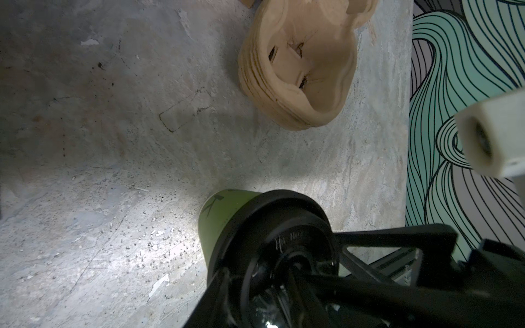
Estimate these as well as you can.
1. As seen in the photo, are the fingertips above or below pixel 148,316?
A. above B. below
A
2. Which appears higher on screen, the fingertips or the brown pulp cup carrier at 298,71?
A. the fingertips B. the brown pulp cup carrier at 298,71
B
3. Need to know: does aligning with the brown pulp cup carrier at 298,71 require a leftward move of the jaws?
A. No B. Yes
A
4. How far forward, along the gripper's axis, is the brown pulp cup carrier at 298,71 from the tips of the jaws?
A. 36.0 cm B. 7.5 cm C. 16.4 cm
C
